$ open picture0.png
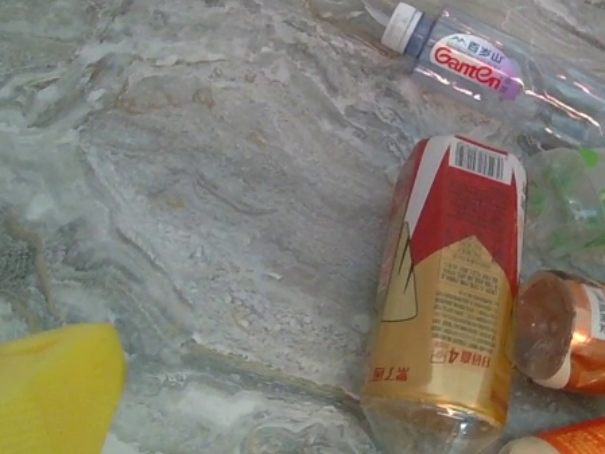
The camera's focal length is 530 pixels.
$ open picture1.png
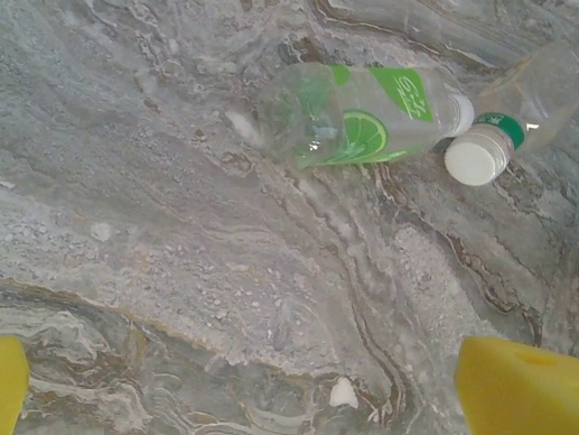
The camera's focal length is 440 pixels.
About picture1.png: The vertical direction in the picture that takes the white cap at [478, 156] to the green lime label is up.
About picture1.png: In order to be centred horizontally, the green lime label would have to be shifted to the left.
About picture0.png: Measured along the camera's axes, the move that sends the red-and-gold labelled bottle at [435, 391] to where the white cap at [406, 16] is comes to 0 centimeters to the left, 19 centimeters up and 14 centimeters forward.
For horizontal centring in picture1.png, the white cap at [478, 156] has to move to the left.
